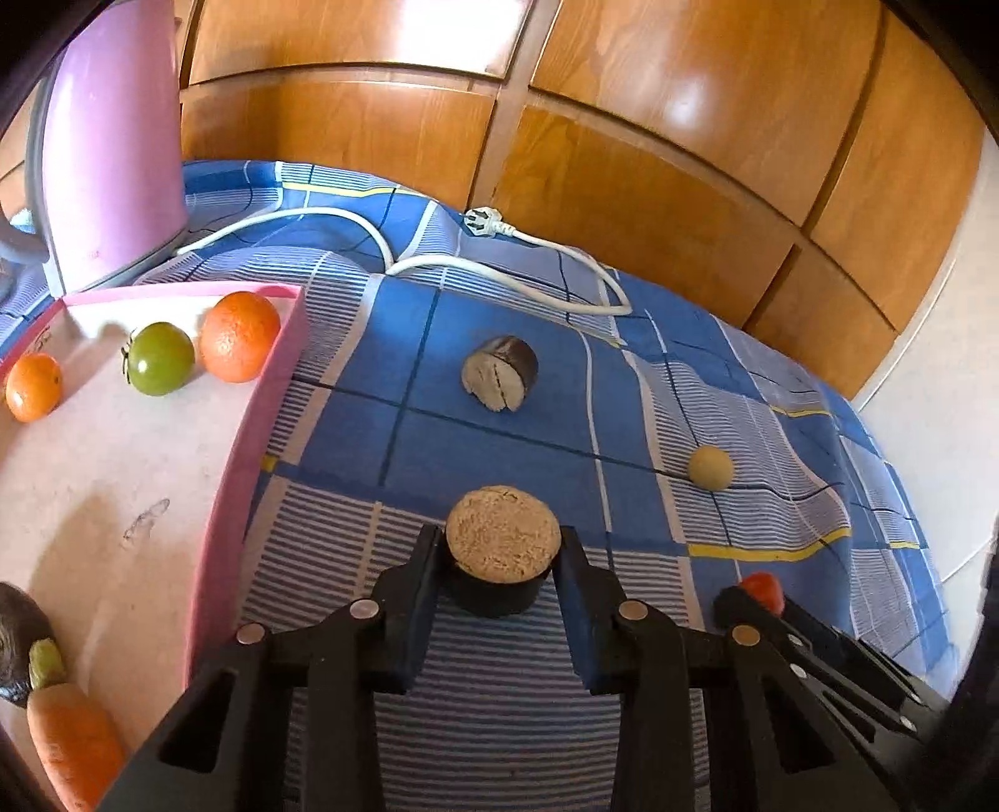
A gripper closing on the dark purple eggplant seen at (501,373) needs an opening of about 3.0 centimeters.
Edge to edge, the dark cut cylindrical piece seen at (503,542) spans 3.1 centimeters.
